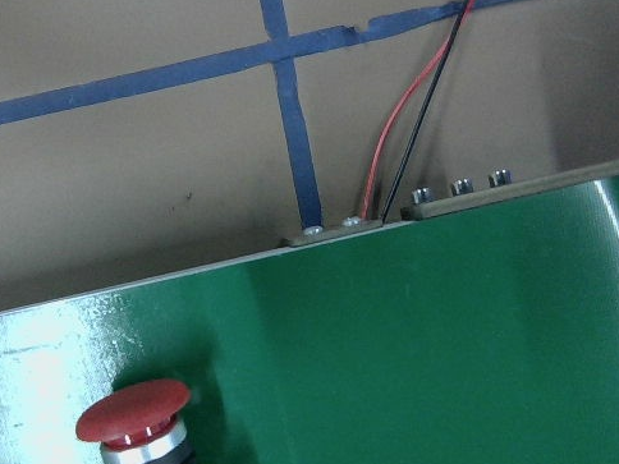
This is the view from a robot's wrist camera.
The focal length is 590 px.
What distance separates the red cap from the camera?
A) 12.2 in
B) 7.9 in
B)

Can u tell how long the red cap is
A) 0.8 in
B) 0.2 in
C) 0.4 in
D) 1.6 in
D)

